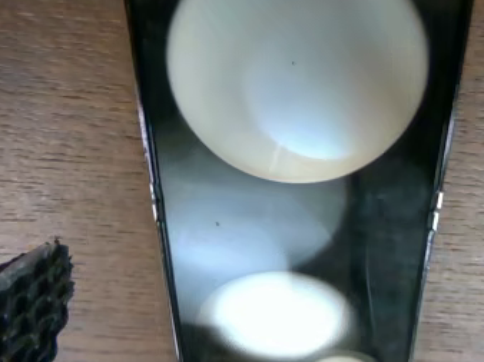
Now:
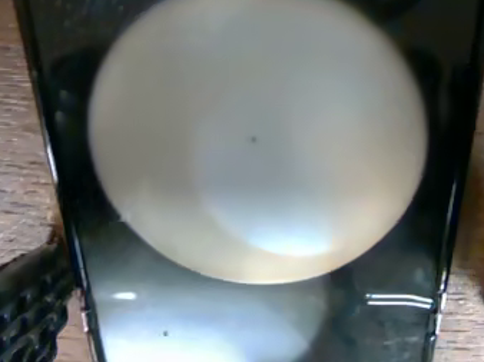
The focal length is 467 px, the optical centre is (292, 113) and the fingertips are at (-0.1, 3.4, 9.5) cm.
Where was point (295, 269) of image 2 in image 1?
[321, 170]
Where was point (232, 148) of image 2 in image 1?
[278, 68]
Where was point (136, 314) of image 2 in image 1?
[195, 206]
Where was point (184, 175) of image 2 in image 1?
[237, 89]
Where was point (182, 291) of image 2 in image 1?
[231, 187]
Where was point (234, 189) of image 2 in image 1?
[277, 101]
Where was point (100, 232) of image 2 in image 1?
[170, 136]
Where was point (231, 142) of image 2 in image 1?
[277, 63]
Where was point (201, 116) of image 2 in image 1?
[255, 43]
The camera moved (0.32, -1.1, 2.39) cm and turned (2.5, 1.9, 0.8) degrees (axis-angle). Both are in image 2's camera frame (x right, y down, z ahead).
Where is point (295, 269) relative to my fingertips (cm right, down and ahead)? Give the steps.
Match in image 1: (321, 170)
Lens distortion: small
Without the rotation = (321, 170) rotated by (-2.5, -1.9, -0.8) degrees = (307, 190)
Shift in y = 190 - 269 = -79 px
Pixels from centre = 190 - 113 = 77 px
Depth = (focal length · move down - pixels from centre · move ahead) / shift = (467 · (-1.1) - 77 · 2.39) / (-79) = (-513.7 - 184.03) / (-79) = -697.73 / (-79) = 8.8 cm
Right of the camera = (x - centre x) · depth / focal length = (295 - 292) · 8.8 / 467 = 0.1 cm
Down from the camera = (y - centre y) · depth / focal length = (269 - 113) · 8.8 / 467 = 2.9 cm
From the fingertips = (right, down, depth) - fingertips = (0.1, 2.9, 8.8) - (-0.1, 3.4, 9.5) = (0.2, -0.5, -0.7) cm
Would closing now pinch that exact spot? yes
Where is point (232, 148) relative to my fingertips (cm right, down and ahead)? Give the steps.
Match in image 1: (278, 68)
Lens distortion: small
Without the rotation = (278, 68) rotated by (-2.5, -1.9, -0.8) degrees = (262, 89)
Shift in y = 89 - 148 = -59 px
Pixels from centre = 89 - 113 = -24 px
Depth = (focal length · move down - pixels from centre · move ahead) / shift = (467 · (-1.1) - (-24) · 2.39) / (-59) = (-513.7 - (-57.36)) / (-59) = -456.34 / (-59) = 7.7 cm
Right of the camera = (x - centre x) · depth / focal length = (232 - 292) · 7.7 / 467 = -1.0 cm
Down from the camera = (y - centre y) · depth / focal length = (148 - 113) · 7.7 / 467 = 0.6 cm
From the fingertips = (right, down, depth) - fingertips = (-1.0, 0.6, 7.7) - (-0.1, 3.4, 9.5) = (-0.9, -2.8, -1.8) cm
Would closing now pinch that exact spot? no
